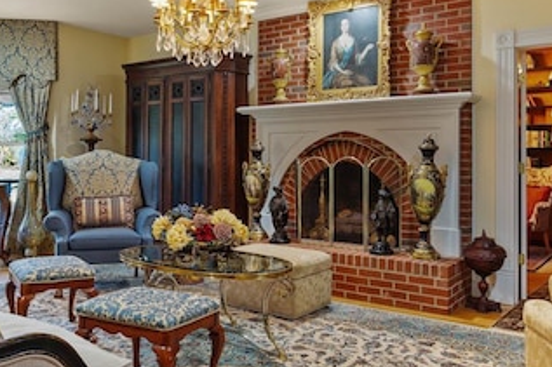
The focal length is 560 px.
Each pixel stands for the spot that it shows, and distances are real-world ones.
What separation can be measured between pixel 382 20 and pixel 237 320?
2.73m

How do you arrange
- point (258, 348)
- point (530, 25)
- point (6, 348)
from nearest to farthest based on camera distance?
point (6, 348) < point (258, 348) < point (530, 25)

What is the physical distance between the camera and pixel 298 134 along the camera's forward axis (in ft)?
16.7

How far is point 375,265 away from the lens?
4329 mm

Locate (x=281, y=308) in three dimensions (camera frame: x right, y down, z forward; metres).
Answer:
(0.02, 0.82, 3.71)

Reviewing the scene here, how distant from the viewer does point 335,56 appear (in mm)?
4911

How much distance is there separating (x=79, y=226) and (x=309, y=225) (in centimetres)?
204

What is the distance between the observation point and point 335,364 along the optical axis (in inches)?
116

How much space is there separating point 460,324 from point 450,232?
2.86 feet

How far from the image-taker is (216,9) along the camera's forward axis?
124 inches

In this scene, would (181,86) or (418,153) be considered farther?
(181,86)

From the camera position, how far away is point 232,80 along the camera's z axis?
5370 mm

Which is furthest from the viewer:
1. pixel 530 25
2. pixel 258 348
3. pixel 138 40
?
pixel 138 40

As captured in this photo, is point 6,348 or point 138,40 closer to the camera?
point 6,348

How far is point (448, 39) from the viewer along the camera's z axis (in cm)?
446

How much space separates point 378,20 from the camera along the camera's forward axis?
470cm

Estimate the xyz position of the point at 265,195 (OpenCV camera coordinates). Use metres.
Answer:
(-0.11, 0.11, 5.11)

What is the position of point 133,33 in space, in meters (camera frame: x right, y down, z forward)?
(-1.67, -1.74, 6.32)

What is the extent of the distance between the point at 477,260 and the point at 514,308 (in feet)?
1.48

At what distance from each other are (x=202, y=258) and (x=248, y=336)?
1.82 ft

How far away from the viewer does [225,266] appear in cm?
293

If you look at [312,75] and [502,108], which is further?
[312,75]

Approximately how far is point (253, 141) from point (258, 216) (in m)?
0.75
